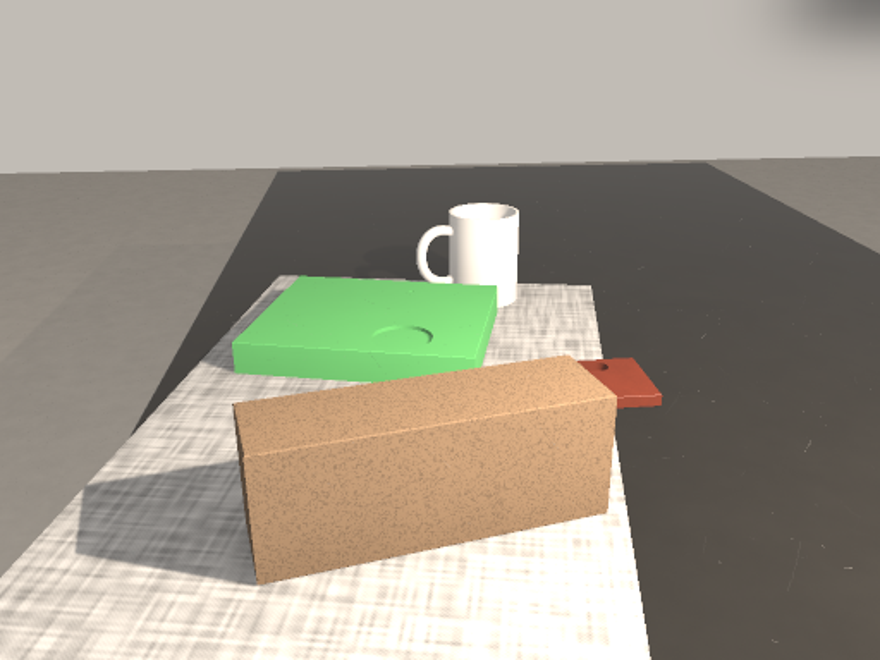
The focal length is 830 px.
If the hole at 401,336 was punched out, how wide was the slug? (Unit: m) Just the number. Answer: 0.053
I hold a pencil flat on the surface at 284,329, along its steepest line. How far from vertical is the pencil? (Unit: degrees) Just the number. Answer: 90
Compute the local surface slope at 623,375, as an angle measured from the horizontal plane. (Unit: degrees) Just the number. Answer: 0
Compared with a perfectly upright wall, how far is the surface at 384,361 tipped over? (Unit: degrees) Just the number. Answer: 2
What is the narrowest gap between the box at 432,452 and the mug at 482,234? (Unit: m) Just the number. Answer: 0.300
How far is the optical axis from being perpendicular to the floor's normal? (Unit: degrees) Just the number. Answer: 22
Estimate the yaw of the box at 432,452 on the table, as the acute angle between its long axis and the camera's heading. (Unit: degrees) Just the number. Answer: 72
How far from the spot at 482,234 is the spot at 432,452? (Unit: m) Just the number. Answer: 0.395
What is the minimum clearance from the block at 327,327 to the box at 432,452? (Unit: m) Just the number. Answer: 0.124
